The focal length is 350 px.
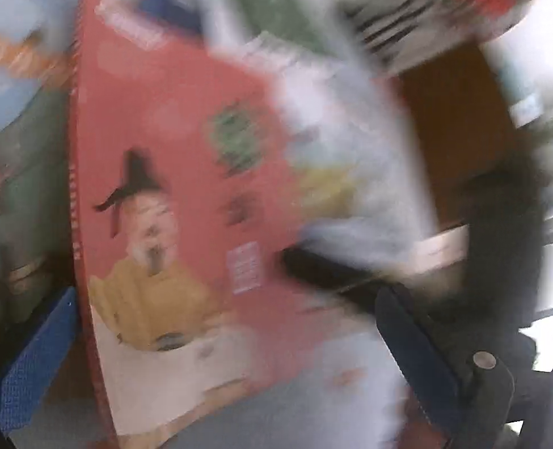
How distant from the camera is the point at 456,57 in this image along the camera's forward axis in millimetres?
632

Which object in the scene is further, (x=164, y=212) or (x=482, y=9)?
(x=482, y=9)

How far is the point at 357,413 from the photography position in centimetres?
30.0

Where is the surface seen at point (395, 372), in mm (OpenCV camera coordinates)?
(151, 184, 389)

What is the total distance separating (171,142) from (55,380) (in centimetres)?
12.9

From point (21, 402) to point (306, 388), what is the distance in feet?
0.714

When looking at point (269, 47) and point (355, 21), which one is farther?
point (355, 21)

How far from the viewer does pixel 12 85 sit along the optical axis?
4.40 inches

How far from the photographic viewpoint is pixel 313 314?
0.263 meters

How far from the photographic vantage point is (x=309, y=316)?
25.7 cm

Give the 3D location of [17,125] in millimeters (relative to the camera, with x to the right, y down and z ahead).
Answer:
(-109, -40, 113)

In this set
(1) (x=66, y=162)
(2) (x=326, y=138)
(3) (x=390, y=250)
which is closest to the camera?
(1) (x=66, y=162)

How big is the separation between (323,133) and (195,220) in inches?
8.04

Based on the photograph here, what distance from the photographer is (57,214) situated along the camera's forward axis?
125 mm

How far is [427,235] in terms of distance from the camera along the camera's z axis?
61.7 centimetres

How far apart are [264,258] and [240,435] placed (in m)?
0.114

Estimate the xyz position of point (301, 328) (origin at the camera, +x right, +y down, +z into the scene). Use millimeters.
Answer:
(19, 75, 245)

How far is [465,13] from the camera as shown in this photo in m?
0.458

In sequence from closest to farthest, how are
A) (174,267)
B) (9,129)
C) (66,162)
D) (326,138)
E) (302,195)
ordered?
(9,129) < (66,162) < (174,267) < (302,195) < (326,138)

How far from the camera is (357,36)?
1.800ft

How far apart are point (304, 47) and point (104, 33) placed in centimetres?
25.6

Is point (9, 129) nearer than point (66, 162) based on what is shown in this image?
Yes

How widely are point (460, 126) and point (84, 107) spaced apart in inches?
26.63
